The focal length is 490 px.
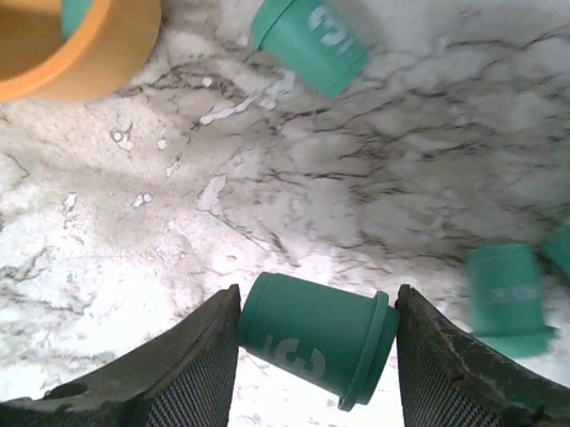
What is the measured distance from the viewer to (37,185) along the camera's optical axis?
0.234m

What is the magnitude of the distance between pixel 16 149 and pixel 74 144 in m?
0.028

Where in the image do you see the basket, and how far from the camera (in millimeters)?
(113, 57), 185 millimeters

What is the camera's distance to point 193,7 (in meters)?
0.221

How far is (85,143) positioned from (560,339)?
233mm

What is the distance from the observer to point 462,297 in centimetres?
20.9

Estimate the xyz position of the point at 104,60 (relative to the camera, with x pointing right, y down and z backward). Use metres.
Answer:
(-0.064, -0.054, -0.181)

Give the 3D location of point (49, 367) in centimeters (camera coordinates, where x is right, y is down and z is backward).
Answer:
(-11.3, 7.4, -23.7)

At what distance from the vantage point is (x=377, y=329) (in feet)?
0.339

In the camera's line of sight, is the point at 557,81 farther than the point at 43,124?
No

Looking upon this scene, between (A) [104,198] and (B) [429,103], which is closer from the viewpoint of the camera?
(B) [429,103]

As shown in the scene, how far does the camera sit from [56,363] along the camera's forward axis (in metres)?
0.236

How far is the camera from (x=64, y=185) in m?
0.232

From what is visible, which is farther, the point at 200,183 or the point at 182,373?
the point at 200,183

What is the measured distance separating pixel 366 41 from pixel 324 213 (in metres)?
0.077

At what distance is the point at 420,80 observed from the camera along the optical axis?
210mm

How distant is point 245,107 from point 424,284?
11.2cm

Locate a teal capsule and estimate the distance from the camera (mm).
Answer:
[319,340], 122 mm

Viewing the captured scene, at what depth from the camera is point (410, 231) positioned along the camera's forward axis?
21.2 cm
